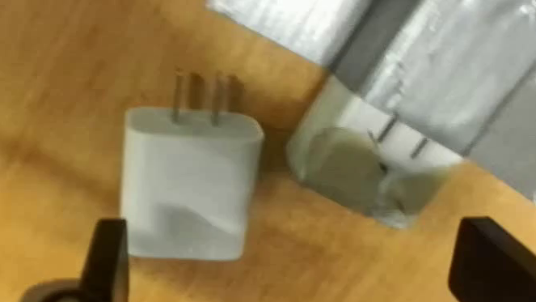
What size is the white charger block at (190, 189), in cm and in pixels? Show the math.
Real size ~ 4.6 cm
Endpoints: (187, 258), (195, 111)
Size in pixels = sqrt((195 - 187)**2 + (258 - 111)**2) = 147 px
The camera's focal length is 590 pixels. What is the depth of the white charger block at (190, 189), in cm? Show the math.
Depth = focal length * real size / size in pixels = 590 * 4.6 / 147 = 18.5 cm
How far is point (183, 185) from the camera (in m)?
0.177
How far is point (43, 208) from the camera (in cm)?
20.8
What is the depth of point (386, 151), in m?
0.176
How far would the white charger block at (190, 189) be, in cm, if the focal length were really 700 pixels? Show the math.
Depth = focal length * real size / size in pixels = 700 * 4.6 / 147 = 21.9 cm
